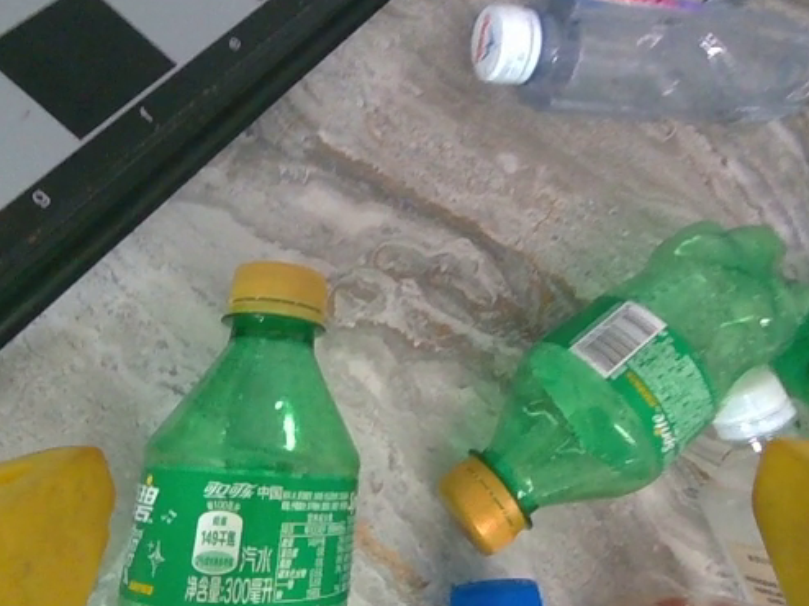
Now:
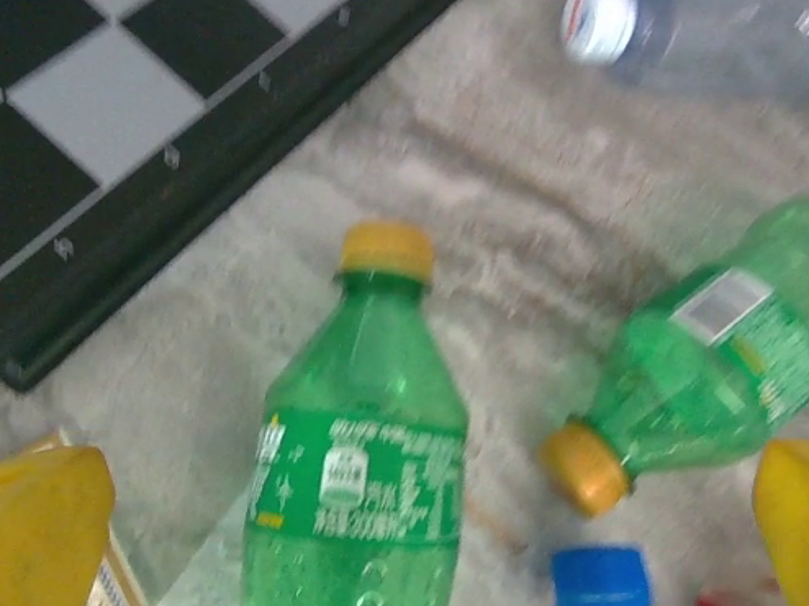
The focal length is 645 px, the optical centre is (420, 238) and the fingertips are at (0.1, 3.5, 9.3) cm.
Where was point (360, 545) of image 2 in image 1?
out of view
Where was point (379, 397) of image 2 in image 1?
[260, 451]
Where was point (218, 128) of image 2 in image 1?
[93, 166]
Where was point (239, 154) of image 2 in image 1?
[118, 193]
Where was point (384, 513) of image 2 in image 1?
[259, 576]
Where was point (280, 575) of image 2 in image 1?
out of view
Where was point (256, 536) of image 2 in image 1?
[128, 602]
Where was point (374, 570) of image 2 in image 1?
out of view
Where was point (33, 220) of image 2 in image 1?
out of view
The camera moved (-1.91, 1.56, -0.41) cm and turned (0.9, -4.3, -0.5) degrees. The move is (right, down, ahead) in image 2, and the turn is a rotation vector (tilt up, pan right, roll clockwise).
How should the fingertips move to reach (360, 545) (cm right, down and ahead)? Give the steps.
Same point in image 1: out of view, so can't triangulate
Depth by eye ≈ 15.7 cm
Right of the camera = (x - centre x) · depth / focal length = (360 - 420) · 15.7 / 645 = -1.5 cm
Down from the camera = (y - centre y) · depth / focal length = (545 - 238) · 15.7 / 645 = 7.5 cm
From the fingertips = (right, down, depth) - fingertips = (-1.5, 7.5, 15.7) - (0.1, 3.5, 9.3) = (-1.6, 4.0, 6.4) cm
If I closed now, would that point be between the fingertips? no
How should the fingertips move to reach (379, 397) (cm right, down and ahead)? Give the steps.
Same point in image 1: (260, 451)
Lens distortion: small
Corrected for the turn = (260, 451) rotated by (-0.9, 4.3, 0.5) degrees = (308, 458)
Parallax in x = 308 - 379 = -71 px
Pixels from centre = 308 - 420 = -112 px
Depth = (focal length · move right - pixels from centre · move ahead) / parallax = (645 · (-1.91) - (-112) · (-0.41)) / (-71) = (-1231.95 - 45.92) / (-71) = -1277.87 / (-71) = 18.0 cm
Right of the camera = (x - centre x) · depth / focal length = (379 - 420) · 18.0 / 645 = -1.1 cm
Down from the camera = (y - centre y) · depth / focal length = (397 - 238) · 18.0 / 645 = 4.4 cm
From the fingertips = (right, down, depth) - fingertips = (-1.1, 4.4, 18.0) - (0.1, 3.5, 9.3) = (-1.2, 0.9, 8.7) cm
If I closed now, would that point be between the fingertips? no
